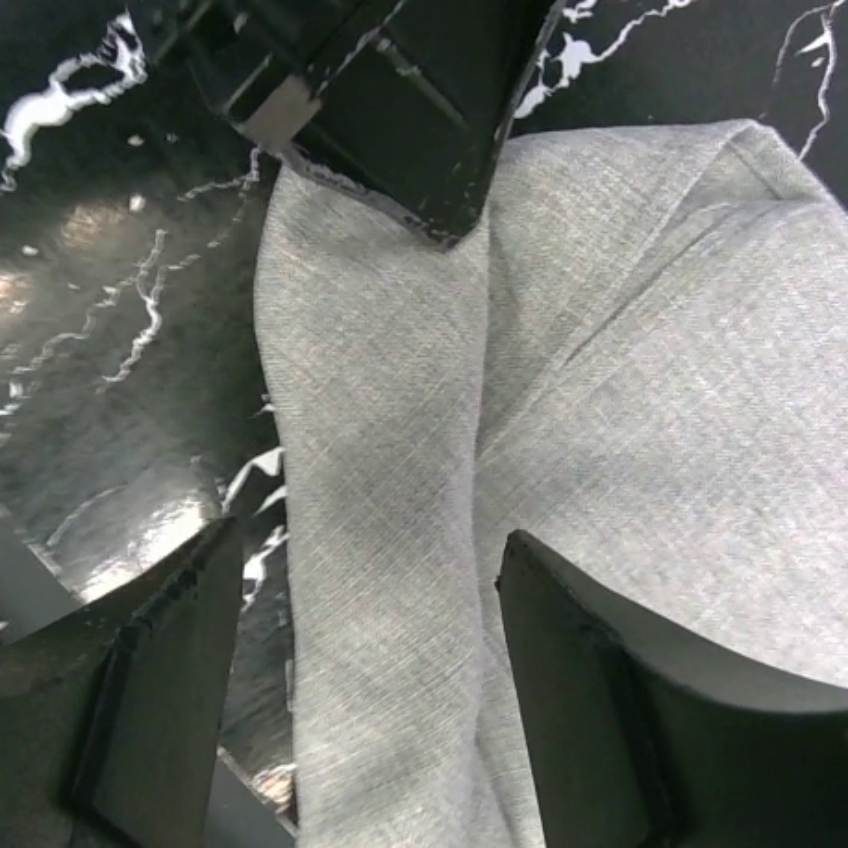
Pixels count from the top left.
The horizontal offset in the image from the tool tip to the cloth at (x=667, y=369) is 8.6 cm right.
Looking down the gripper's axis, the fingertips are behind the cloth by 7.0 cm.
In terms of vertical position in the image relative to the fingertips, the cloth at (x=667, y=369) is further up.
